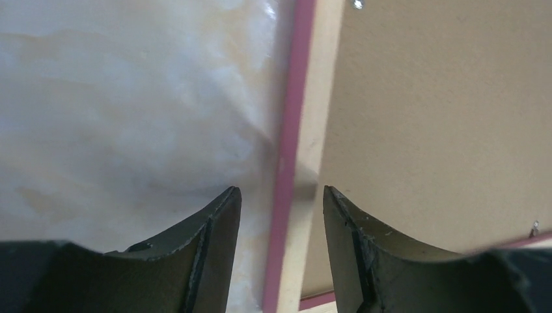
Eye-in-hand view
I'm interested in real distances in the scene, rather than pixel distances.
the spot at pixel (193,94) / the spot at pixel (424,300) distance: 4.5 inches
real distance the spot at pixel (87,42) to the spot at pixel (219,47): 2.0 inches
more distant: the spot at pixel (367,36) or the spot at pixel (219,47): the spot at pixel (367,36)
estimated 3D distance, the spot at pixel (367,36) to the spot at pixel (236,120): 3.4 inches
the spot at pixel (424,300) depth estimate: 2.0 inches
